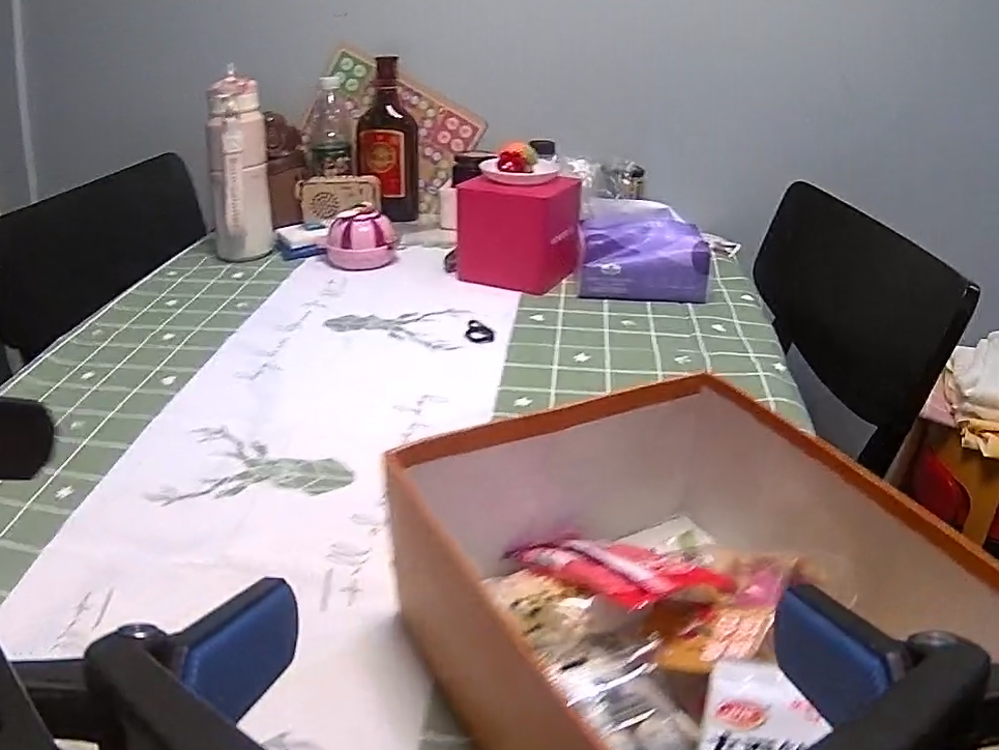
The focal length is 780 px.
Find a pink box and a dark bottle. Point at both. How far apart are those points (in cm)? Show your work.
Pink box: at (519, 236), depth ≈ 84.4 cm
Dark bottle: at (386, 138), depth ≈ 106.3 cm
Difference in the image plane ≈ 28.2 cm
Depth difference = 106.3 - 84.4 = 21.9 cm
Distance = √(difference in the image plane² + depth difference²) = √(28.2² + 21.9²) = 35.7 cm
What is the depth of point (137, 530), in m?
0.477
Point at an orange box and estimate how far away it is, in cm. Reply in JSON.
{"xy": [611, 465], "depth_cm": 45.9}
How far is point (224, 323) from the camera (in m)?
0.776
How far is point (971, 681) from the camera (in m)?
0.077
